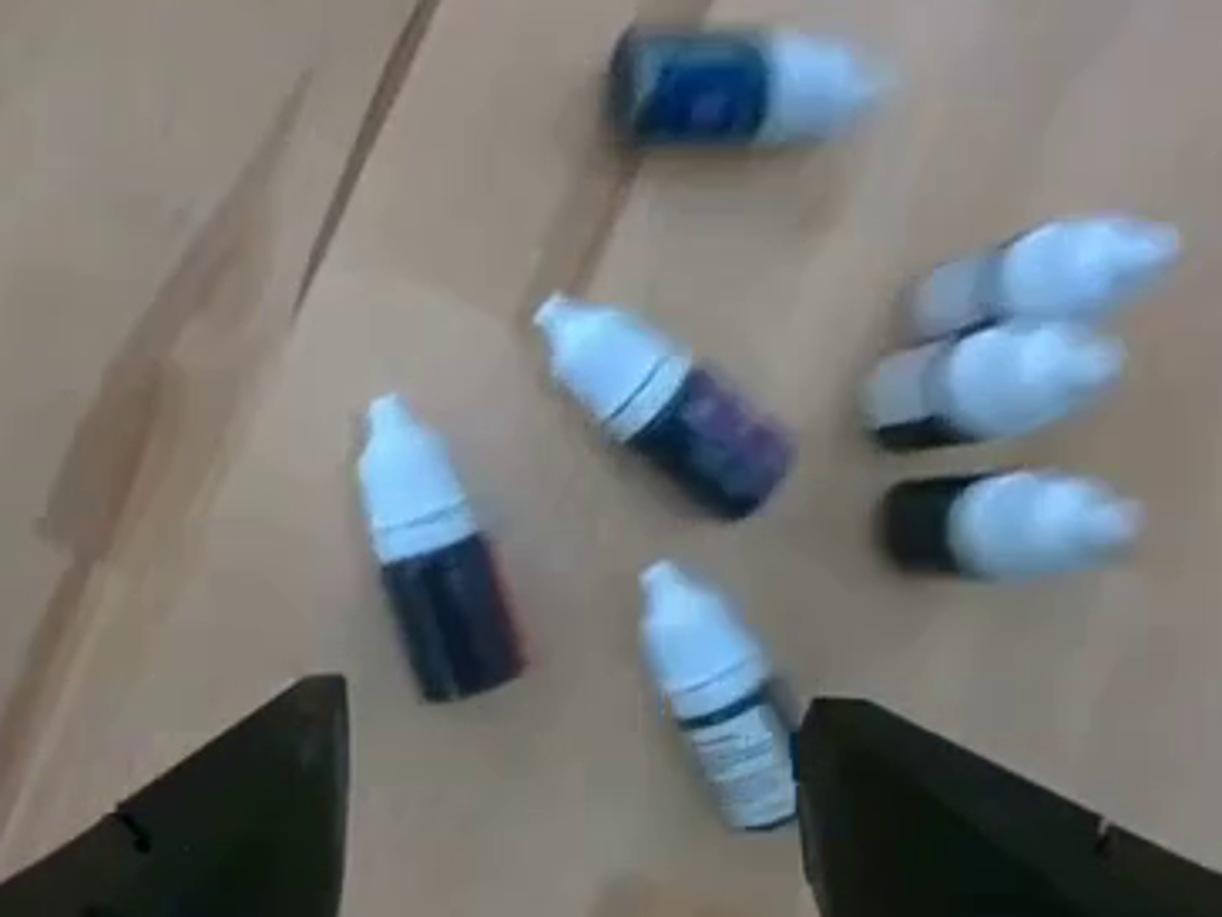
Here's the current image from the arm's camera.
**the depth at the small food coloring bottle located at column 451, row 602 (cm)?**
16.7 centimetres

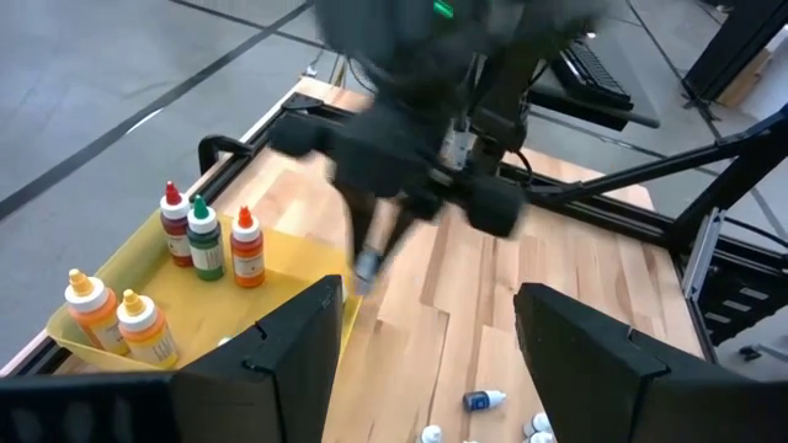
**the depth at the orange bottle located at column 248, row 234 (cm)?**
41.8 centimetres

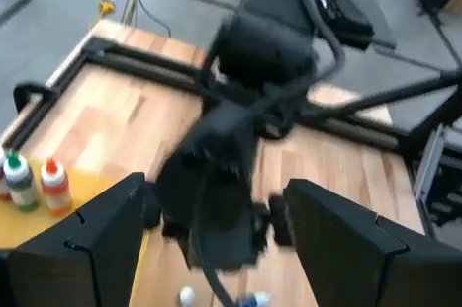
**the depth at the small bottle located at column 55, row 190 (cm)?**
41.8 centimetres

